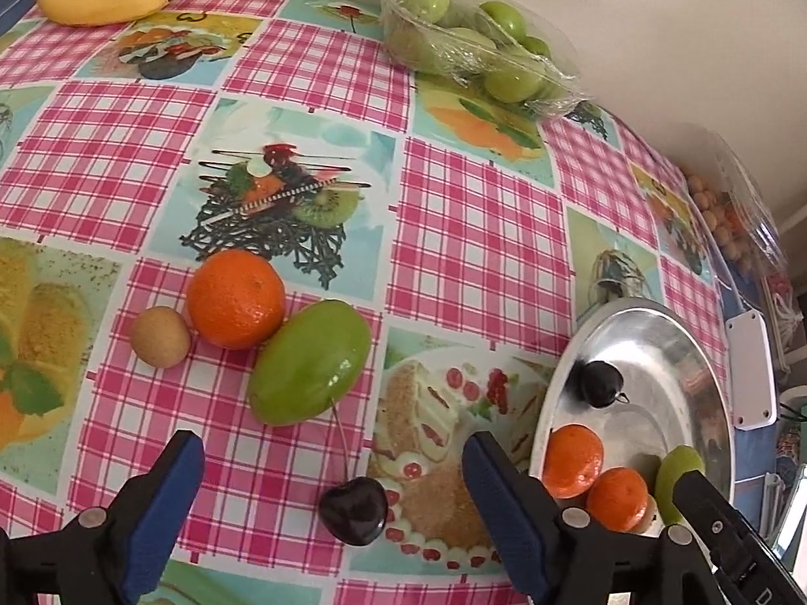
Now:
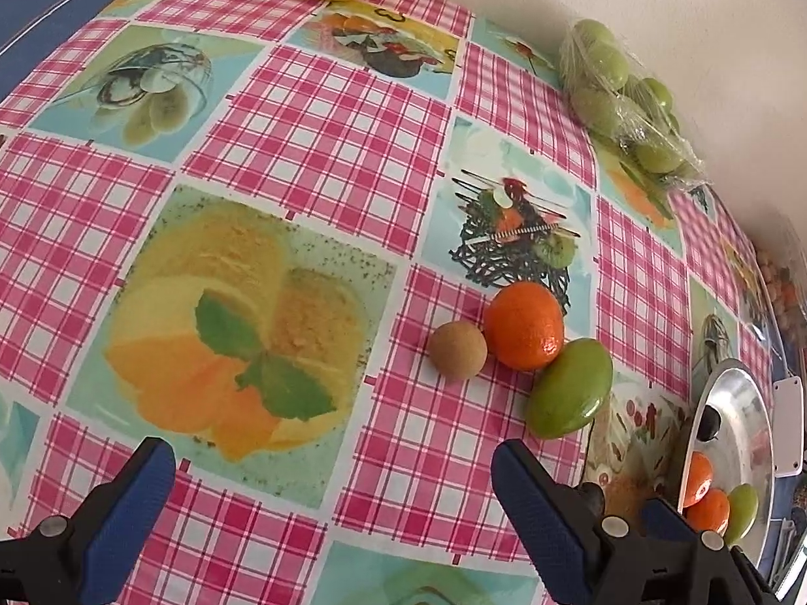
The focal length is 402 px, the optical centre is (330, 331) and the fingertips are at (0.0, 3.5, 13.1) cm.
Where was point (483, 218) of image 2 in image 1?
[229, 194]
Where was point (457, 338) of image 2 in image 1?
[140, 325]
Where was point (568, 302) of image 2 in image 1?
[341, 262]
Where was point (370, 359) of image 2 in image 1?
[91, 356]
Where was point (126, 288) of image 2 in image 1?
out of view
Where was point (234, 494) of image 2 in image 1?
out of view
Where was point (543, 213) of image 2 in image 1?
[316, 171]
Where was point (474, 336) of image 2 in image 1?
[161, 319]
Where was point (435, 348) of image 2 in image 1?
[133, 337]
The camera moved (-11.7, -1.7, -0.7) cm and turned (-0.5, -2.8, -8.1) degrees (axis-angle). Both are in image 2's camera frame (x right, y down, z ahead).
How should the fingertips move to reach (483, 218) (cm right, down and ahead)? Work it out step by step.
In image 1: (229, 194)
Lens distortion: too large to triangulate
Depth ≈ 20.5 cm
Right of the camera ≈ 8.5 cm
Down from the camera ≈ -6.2 cm
From the fingertips = (right, down, depth) − fingertips = (8.5, -6.2, 20.5) − (0.0, 3.5, 13.1) = (8.5, -9.7, 7.4) cm
Between the fingers? no
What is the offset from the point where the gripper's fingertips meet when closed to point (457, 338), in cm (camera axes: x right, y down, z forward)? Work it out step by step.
In image 1: (140, 325)
Lens distortion: small
Corrected for the turn = (140, 325) rotated by (0.5, 2.8, 8.1) degrees = (166, 297)
Parallax in x = 166 − 457 = -291 px
Pixels from centre = 166 − 330 = -164 px
Depth = (focal length × move right − pixels from centre × move ahead) ÷ parallax = (402 × (-11.7) − (-164) × (-0.7)) ÷ (-291) = (-4703.4 − 114.8) ÷ (-291) = -4818.2 ÷ (-291) = 16.6 cm
Right of the camera ≈ 5.4 cm
Down from the camera ≈ 0.3 cm
From the fingertips = (right, down, depth) − fingertips = (5.4, 0.3, 16.6) − (0.0, 3.5, 13.1) = (5.4, -3.2, 3.5) cm
Between the fingers? no
